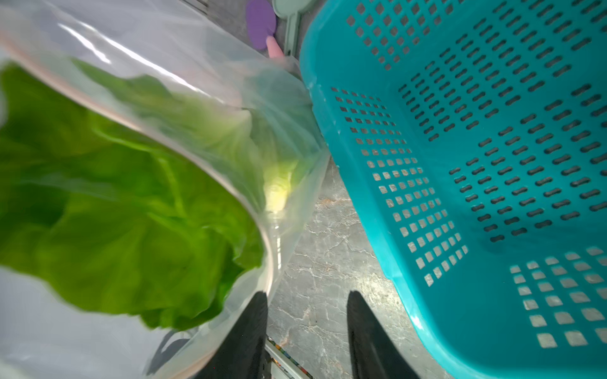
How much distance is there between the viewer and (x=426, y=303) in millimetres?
128

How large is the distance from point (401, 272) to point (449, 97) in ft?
0.547

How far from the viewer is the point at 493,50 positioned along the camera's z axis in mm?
184

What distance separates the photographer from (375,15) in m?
0.185

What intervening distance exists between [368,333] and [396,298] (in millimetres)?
201

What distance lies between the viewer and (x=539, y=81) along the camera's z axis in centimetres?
16.5

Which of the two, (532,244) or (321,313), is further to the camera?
(321,313)

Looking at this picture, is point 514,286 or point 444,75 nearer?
point 514,286

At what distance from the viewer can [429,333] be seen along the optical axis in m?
0.124

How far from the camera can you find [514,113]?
0.573 feet

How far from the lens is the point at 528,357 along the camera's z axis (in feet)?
0.349

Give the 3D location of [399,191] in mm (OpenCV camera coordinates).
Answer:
(76, 5, 171)

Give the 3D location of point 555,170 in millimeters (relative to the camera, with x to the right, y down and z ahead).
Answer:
(189, -10, 160)

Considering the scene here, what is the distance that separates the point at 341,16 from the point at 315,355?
1.280ft

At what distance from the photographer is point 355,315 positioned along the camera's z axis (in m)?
0.080

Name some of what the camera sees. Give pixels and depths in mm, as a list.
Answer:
- basket (460, 163): 199 mm

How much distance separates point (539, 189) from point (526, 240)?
0.039 m

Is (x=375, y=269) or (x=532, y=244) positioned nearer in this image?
(x=532, y=244)
